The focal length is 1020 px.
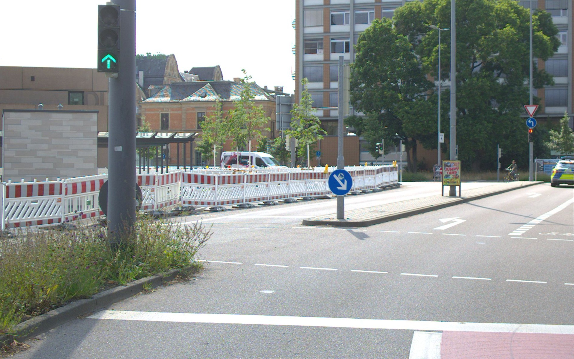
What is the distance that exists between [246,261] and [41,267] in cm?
577

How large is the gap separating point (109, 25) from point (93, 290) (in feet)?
12.3

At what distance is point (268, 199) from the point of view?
110 feet

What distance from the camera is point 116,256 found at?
11.4 m

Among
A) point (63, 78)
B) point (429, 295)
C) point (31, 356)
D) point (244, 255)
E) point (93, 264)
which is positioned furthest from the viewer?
point (63, 78)

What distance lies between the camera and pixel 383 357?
7.94 m

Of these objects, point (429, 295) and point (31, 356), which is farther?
point (429, 295)

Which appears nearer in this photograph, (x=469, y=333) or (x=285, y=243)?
(x=469, y=333)

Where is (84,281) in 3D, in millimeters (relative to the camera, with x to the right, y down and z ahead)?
(-1908, 1000, 9740)

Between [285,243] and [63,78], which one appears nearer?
[285,243]

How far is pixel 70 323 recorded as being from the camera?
8.90 m

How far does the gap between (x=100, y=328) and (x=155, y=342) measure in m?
0.72

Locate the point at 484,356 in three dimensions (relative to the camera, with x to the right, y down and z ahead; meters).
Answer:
(1.58, 1.42, 8.12)

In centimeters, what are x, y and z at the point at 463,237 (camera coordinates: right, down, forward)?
(345, 118, 1984)

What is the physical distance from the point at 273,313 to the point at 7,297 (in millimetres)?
2733

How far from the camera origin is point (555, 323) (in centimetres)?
982

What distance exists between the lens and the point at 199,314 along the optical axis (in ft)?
31.9

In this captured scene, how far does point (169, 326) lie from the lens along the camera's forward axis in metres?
9.00

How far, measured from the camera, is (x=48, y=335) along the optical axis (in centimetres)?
830

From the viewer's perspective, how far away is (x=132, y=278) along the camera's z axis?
11175 mm

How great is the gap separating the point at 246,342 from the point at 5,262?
218cm

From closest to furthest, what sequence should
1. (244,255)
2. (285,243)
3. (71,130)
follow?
(244,255), (285,243), (71,130)

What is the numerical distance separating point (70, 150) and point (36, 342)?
75.3 feet
